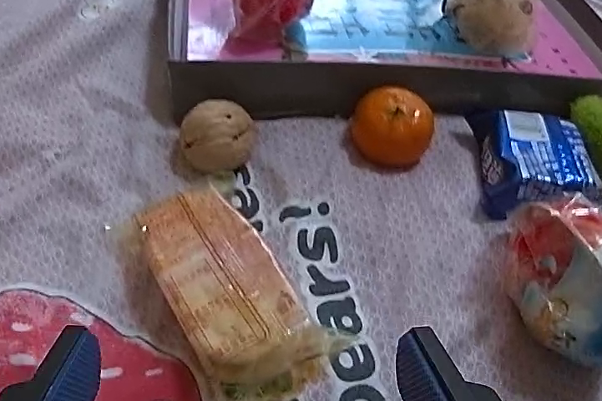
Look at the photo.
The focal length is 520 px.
Quick one: the wrapped bread wider than 6 cm? -> no
i need to know: does the wrapped bread go farther from the camera or closer to the camera when it's moved to the tray at <312, 107>? -> farther
To drag the tray at <312, 107> across to the wrapped bread, does it go up or down in the image? -> down
